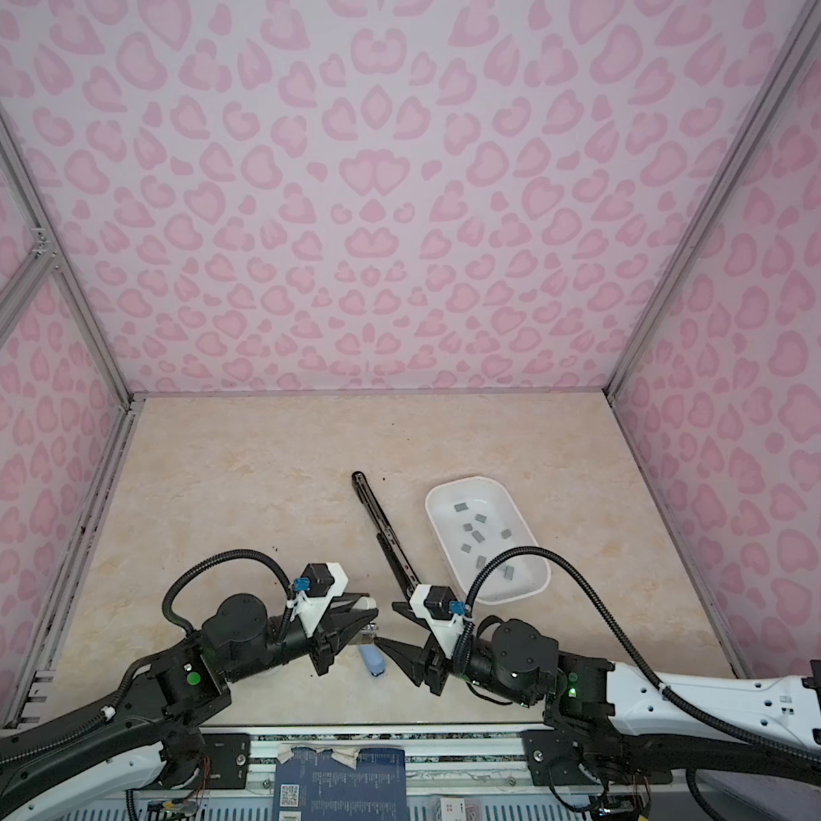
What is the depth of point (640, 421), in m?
1.180
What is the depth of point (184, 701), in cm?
56.3
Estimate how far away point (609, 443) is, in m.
1.143
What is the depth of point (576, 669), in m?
0.601
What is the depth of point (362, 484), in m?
1.035
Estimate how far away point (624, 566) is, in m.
0.951
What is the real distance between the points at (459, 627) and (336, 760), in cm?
29.0
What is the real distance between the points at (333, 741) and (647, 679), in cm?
45.6
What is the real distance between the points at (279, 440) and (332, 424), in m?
0.127
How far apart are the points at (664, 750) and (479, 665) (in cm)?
22.3
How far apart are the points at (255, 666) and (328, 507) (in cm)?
44.5
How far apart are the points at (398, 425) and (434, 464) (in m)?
0.129
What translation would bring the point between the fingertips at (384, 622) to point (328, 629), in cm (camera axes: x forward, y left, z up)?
-8.3, 7.6, 2.2
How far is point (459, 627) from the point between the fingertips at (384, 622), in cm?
12.9
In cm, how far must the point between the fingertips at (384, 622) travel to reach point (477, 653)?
13.7
